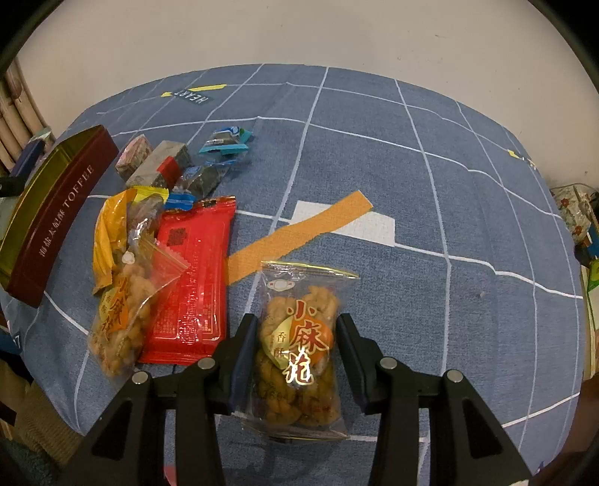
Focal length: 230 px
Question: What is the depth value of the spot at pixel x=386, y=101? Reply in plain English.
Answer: Estimated at 251 millimetres.

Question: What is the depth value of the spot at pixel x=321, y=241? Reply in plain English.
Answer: Estimated at 149 millimetres.

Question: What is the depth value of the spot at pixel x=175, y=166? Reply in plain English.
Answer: Estimated at 164 millimetres.

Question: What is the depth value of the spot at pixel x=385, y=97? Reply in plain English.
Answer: Estimated at 257 millimetres.

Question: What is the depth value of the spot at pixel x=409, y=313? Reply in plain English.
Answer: Estimated at 126 millimetres.

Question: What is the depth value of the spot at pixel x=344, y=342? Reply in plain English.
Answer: Estimated at 94 millimetres.

